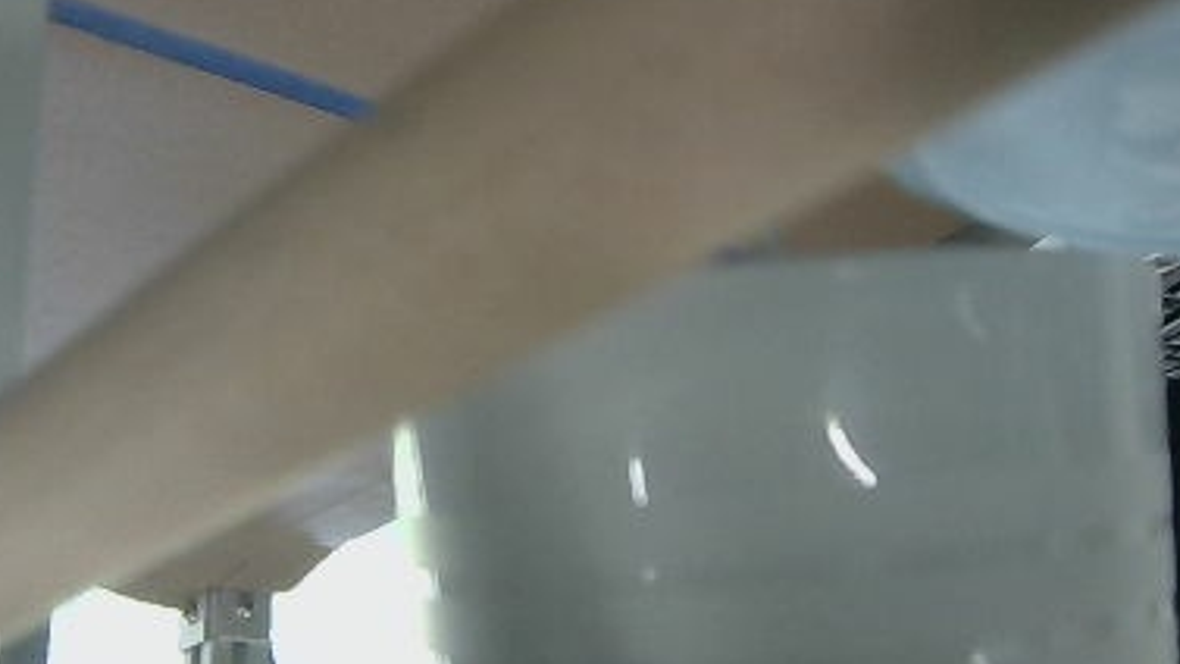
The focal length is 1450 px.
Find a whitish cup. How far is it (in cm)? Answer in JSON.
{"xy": [799, 552], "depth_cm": 9.4}
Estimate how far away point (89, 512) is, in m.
0.077
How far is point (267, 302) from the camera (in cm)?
6.4
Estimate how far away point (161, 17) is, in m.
0.316
